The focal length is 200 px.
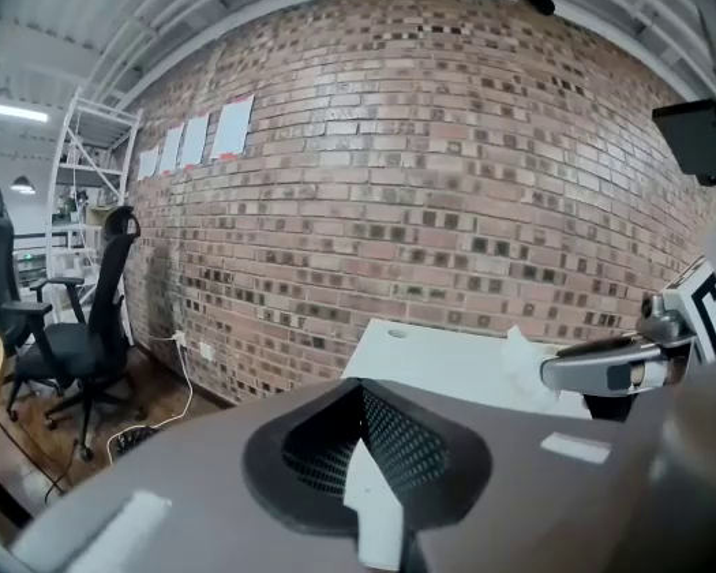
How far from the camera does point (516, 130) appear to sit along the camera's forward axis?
476 mm

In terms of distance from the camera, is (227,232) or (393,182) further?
(227,232)

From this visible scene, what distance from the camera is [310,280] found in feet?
2.369

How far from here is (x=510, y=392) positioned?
0.331 meters

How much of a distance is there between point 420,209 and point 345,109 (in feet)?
1.505

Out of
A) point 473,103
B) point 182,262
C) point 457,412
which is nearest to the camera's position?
point 457,412

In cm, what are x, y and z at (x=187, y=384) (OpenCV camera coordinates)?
(-109.6, 64.6, 103.7)

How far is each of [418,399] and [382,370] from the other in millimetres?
327

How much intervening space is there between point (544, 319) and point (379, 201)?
2.261 feet

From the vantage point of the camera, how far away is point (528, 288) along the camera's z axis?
0.557 metres

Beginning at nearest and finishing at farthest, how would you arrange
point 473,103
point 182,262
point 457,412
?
point 457,412 → point 473,103 → point 182,262

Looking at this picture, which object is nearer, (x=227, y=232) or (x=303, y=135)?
(x=303, y=135)

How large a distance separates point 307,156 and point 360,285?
0.506 meters

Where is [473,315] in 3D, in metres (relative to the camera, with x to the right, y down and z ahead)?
(0.374, 0.097, 0.614)

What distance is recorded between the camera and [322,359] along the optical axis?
2.506ft

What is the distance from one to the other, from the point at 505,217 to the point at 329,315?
67.1 centimetres

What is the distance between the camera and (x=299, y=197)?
681 mm

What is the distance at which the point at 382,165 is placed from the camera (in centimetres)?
60.1

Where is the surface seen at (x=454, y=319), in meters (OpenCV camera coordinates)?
(0.314, 0.110, 0.630)

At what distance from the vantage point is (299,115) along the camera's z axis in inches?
24.75

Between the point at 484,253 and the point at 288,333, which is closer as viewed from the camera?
the point at 484,253

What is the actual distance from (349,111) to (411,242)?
1.711ft

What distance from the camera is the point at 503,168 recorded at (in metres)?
0.514
